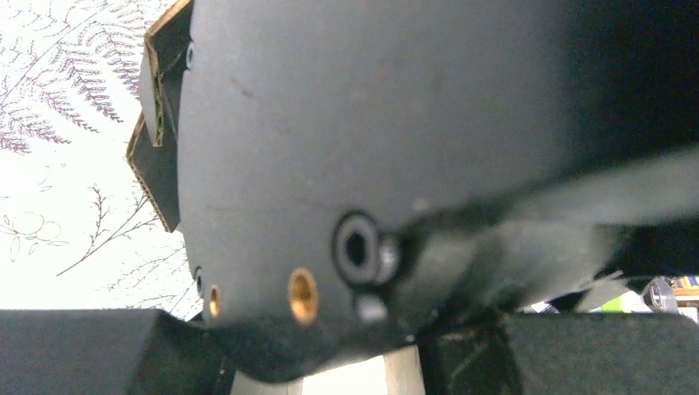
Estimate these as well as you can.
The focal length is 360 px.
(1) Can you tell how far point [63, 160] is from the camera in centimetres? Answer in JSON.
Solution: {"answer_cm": 16.1}
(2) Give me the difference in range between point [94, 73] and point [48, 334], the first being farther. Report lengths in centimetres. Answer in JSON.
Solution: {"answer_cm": 14.5}
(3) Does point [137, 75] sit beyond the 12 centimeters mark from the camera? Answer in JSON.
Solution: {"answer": true}
